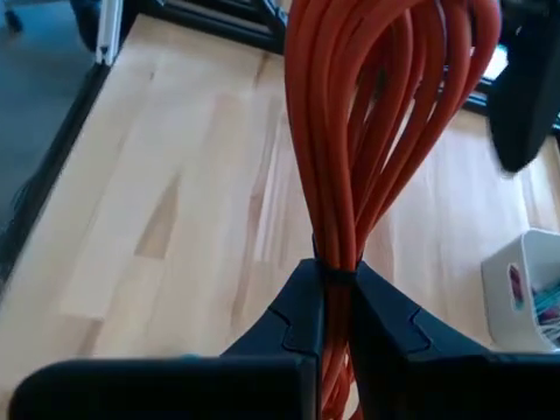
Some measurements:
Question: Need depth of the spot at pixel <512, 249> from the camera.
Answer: approximately 17.5 in

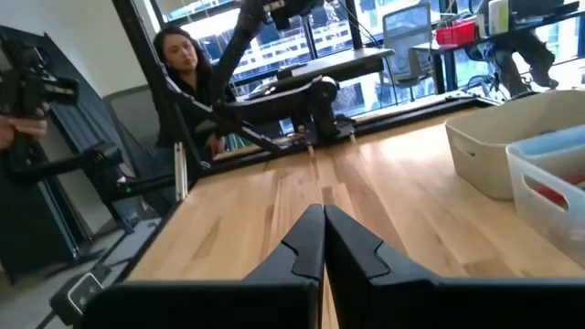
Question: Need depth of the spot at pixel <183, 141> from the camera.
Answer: approximately 29.5 in

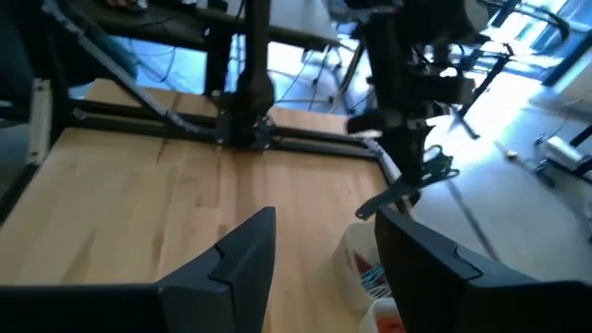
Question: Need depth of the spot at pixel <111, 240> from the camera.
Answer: approximately 18.9 in

